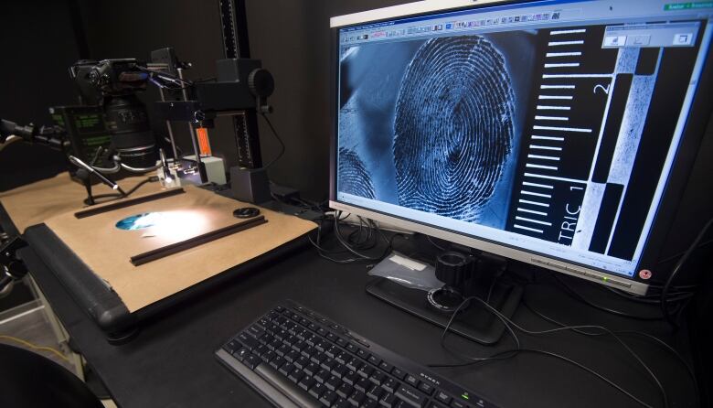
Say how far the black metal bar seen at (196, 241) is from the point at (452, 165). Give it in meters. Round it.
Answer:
About 0.47 m.
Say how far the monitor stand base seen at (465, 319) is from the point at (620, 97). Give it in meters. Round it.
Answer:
About 0.35 m.
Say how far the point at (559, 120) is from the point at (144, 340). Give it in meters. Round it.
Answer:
About 0.63 m.
